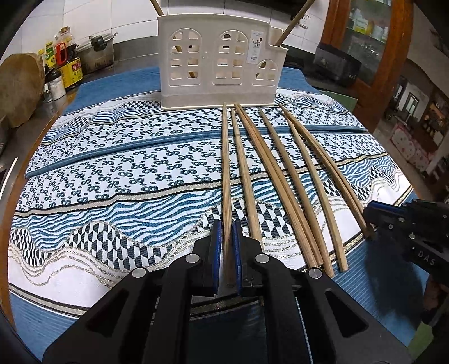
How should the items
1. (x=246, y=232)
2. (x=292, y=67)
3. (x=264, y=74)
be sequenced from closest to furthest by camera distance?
(x=246, y=232) → (x=264, y=74) → (x=292, y=67)

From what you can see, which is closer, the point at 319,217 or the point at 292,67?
the point at 319,217

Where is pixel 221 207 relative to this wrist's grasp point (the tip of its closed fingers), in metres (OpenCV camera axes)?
(-0.004, -0.013, 0.011)

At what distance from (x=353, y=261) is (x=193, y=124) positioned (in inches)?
9.27

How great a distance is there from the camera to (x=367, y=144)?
0.863ft

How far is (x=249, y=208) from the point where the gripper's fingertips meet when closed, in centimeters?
2.5

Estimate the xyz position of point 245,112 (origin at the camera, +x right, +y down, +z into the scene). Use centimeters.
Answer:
(2.7, -9.9, 23.3)

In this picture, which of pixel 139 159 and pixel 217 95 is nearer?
pixel 139 159

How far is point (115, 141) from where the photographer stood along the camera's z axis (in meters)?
0.17

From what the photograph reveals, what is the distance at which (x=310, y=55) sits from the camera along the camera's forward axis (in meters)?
0.99

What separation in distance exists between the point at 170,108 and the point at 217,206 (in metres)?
0.17

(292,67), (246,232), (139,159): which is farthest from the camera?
(292,67)

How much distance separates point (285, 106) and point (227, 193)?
215mm

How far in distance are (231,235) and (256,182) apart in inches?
2.39

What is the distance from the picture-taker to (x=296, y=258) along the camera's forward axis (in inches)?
4.66

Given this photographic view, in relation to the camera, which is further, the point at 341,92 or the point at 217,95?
the point at 341,92

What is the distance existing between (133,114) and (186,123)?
93mm

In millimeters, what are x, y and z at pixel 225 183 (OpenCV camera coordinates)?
(-1, 2, 153)

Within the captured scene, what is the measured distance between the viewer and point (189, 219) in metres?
0.13

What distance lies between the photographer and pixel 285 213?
14.3 centimetres

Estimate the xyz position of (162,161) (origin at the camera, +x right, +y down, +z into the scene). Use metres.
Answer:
(-0.065, -0.020, 0.167)

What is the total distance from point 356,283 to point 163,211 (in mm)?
185

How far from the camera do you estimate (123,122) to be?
201mm

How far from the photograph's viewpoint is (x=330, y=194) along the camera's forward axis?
0.542 ft

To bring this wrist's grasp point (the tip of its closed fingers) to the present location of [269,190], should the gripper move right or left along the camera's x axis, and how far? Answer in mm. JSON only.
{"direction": "right", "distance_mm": 40}

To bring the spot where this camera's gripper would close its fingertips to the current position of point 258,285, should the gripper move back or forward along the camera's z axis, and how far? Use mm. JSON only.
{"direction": "back", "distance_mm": 64}

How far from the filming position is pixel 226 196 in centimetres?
14.4
